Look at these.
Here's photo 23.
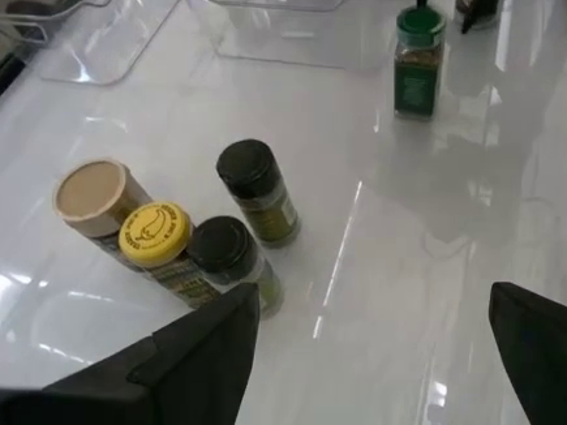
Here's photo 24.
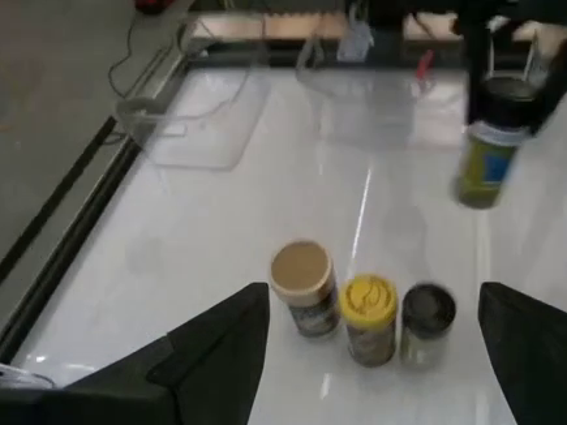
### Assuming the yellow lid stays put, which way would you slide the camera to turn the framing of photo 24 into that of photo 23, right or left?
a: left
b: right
b

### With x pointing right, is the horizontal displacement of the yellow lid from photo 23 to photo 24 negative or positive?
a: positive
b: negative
a

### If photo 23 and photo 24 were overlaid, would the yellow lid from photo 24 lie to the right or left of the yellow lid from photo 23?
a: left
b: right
b

